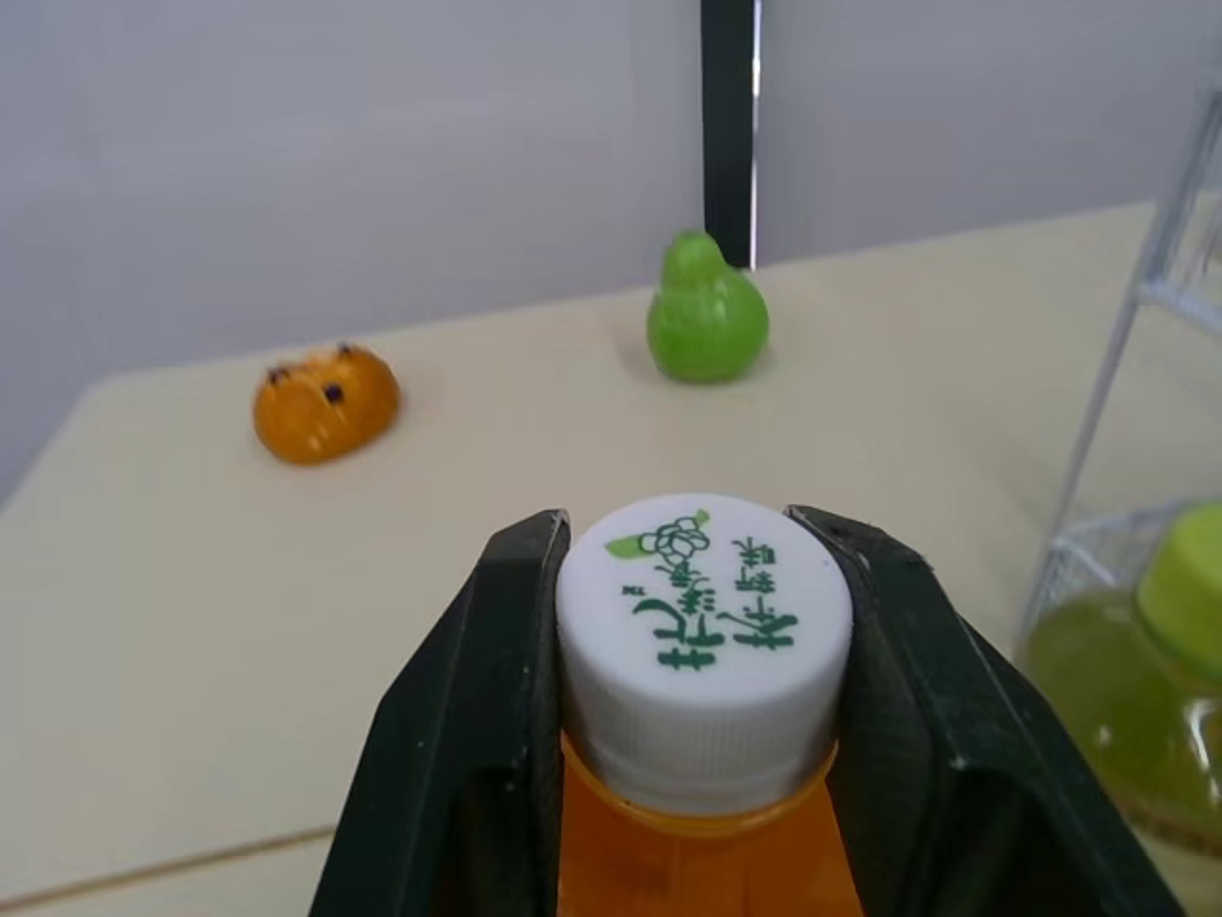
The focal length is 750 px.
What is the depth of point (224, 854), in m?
0.248
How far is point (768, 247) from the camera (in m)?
0.720
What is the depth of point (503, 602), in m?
0.073
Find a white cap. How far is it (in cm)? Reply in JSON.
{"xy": [707, 610], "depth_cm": 7.4}
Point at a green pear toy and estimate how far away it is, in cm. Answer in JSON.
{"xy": [707, 314], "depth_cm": 43.3}
